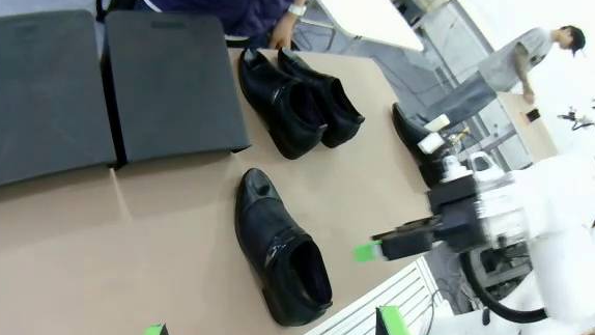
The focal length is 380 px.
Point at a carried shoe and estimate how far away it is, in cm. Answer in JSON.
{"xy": [281, 98], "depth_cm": 67.9}
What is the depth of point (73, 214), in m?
0.48
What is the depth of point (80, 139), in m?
0.45
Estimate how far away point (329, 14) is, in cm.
119.8
